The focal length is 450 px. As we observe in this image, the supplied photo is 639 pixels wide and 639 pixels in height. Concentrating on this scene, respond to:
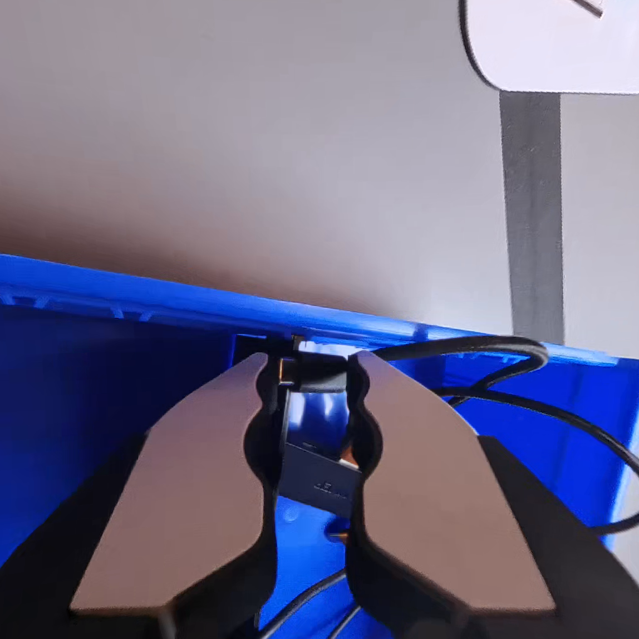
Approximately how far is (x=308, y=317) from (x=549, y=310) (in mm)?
244

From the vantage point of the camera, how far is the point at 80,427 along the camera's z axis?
6.99 inches

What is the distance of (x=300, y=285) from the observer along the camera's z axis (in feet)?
0.718

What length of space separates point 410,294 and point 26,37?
187 mm

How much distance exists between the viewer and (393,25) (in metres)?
0.230

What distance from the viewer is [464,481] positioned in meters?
0.080

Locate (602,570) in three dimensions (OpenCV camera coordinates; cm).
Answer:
(4.3, 3.8, 6.3)

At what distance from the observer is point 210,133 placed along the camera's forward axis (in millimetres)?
196

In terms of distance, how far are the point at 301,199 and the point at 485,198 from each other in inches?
4.44

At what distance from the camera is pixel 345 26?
220mm

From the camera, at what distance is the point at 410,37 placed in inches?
9.26

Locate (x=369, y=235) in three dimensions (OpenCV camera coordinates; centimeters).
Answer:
(2.5, -3.9, 23.4)

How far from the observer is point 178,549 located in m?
0.066

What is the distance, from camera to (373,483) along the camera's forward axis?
79 mm

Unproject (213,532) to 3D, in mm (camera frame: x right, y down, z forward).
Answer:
(-17, 35, 69)
